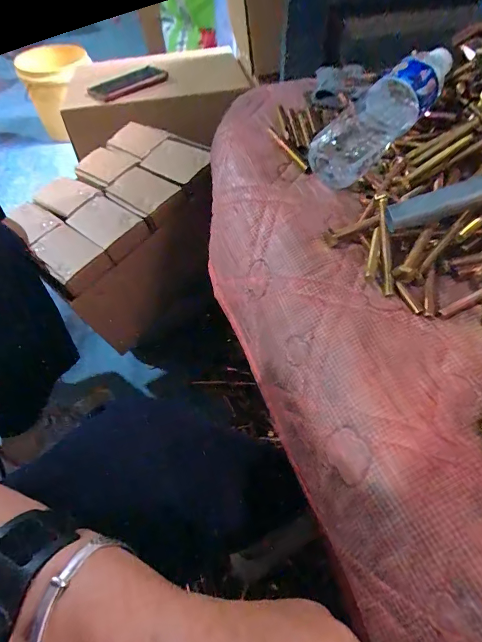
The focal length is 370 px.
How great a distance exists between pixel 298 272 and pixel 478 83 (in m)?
0.34

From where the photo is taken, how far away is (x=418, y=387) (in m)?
0.27

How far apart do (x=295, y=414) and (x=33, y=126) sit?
1.56 meters

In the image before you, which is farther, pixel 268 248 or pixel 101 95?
pixel 101 95

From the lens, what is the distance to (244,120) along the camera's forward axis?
1.619ft

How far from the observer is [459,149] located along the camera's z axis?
1.283 ft

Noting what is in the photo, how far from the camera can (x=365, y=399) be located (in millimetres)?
276

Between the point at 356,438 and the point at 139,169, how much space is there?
553mm

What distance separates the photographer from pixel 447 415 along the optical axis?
0.26 m

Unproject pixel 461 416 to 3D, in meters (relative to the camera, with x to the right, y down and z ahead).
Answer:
(0.154, 0.067, 0.262)

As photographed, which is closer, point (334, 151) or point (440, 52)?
point (334, 151)

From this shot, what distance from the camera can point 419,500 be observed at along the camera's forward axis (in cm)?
23.3

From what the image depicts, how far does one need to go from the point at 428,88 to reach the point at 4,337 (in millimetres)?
665

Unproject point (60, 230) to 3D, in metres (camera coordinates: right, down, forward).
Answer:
(-0.288, -0.144, 0.596)

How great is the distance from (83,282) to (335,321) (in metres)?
0.38

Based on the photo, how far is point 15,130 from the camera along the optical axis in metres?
1.49

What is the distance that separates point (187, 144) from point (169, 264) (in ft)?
0.83

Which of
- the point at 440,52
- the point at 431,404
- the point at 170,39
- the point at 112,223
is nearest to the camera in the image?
the point at 431,404

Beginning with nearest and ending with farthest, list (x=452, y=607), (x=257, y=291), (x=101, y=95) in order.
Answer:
(x=452, y=607) < (x=257, y=291) < (x=101, y=95)

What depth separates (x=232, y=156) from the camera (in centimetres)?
45.4

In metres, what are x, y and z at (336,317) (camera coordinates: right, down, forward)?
(0.081, -0.003, 0.320)

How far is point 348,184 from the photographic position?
0.40 m

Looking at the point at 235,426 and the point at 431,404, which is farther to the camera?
the point at 235,426
